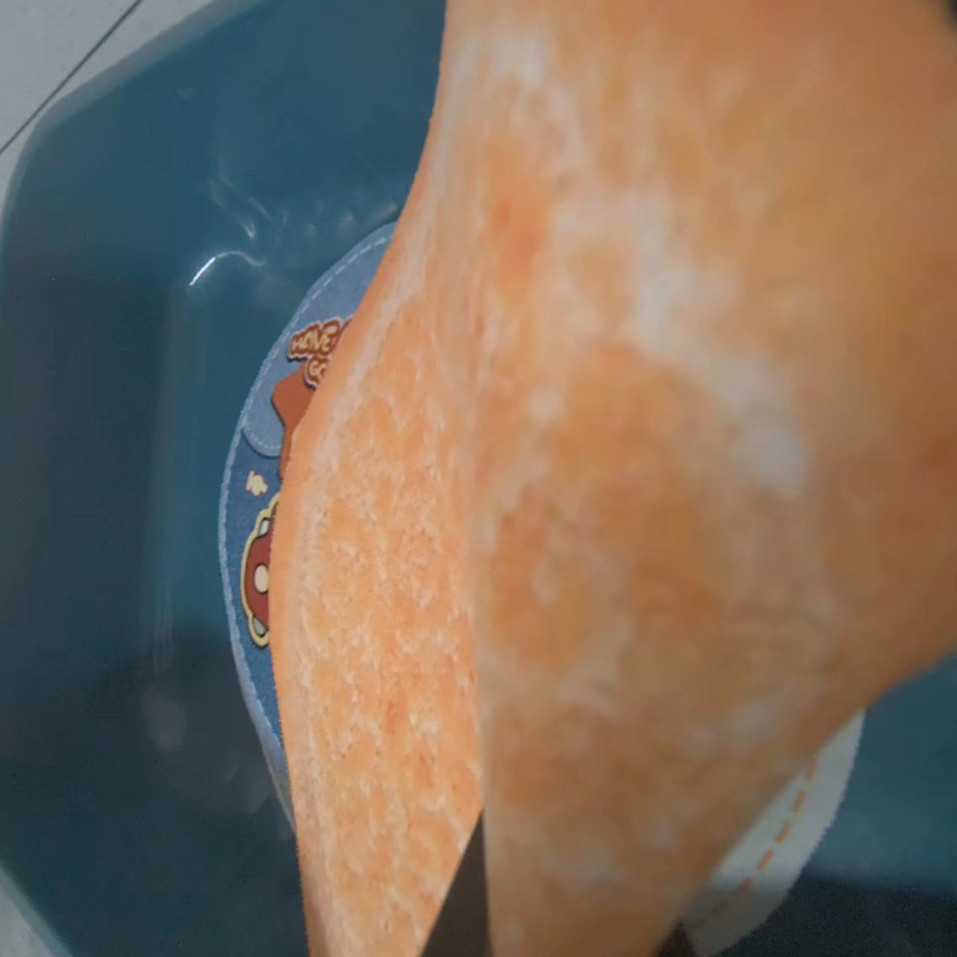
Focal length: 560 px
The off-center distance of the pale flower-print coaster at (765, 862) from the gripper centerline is 47 millimetres to the right.
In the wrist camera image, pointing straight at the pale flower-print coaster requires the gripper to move down.
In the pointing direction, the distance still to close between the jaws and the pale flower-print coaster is 16 millimetres.
